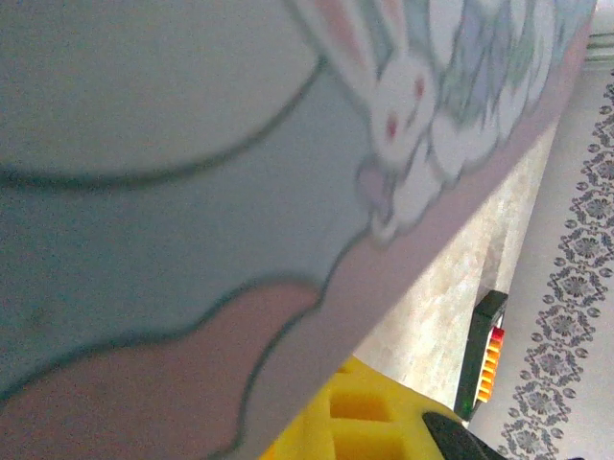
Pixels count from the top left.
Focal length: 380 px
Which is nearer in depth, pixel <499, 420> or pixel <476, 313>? pixel <476, 313>
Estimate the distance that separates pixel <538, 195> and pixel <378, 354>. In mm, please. 510
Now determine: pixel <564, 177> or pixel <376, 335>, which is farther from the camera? pixel <564, 177>
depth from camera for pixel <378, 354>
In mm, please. 234
